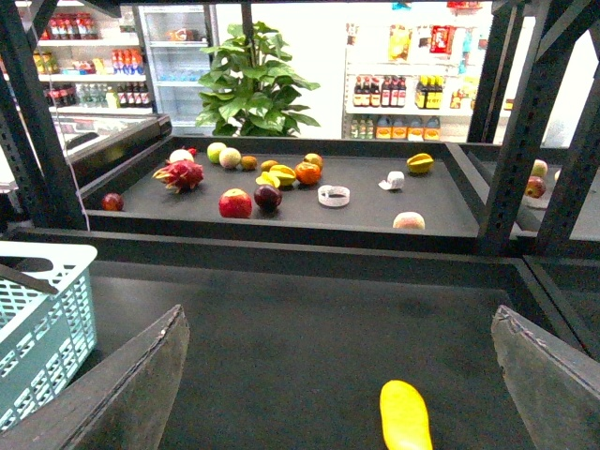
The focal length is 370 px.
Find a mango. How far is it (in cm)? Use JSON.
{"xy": [405, 414], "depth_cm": 50.7}
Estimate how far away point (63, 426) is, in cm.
6.0
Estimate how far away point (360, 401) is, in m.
0.571
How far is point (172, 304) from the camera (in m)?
0.773
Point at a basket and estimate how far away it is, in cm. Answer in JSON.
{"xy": [42, 322], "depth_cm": 50.3}
